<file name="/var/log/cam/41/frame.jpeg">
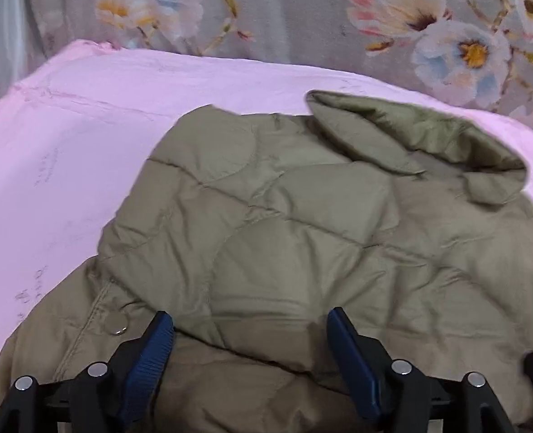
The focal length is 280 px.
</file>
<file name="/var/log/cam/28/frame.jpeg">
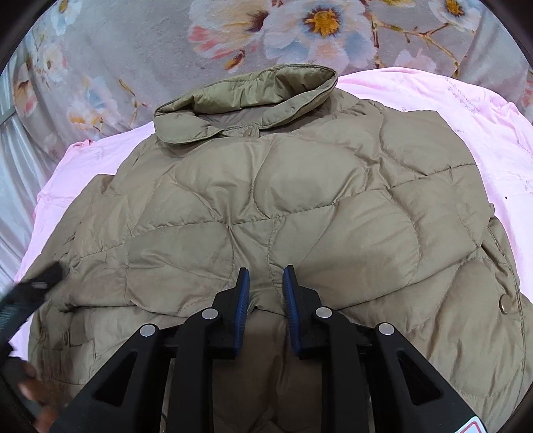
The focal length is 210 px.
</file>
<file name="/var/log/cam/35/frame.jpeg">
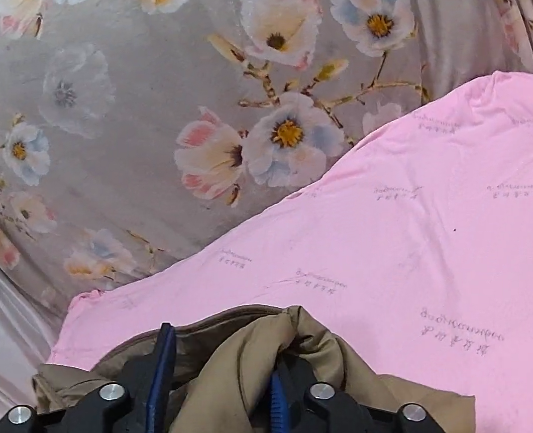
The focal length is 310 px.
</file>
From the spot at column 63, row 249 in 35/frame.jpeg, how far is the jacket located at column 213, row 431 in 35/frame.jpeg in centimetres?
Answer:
Around 92.6 cm
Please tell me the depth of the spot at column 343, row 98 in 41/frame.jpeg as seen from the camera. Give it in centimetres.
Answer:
Around 25.4 cm
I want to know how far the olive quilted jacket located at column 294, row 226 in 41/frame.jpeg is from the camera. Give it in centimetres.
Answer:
Around 14.7 cm
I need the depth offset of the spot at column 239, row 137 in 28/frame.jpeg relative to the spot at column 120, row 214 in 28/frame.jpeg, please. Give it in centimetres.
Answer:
Around 3.7 cm
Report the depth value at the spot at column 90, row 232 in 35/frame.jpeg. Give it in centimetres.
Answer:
Around 75.5 cm
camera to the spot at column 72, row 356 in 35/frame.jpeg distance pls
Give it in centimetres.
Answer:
Around 65.8 cm
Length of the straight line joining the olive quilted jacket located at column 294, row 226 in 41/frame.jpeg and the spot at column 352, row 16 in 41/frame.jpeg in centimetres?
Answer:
Around 44.7 cm
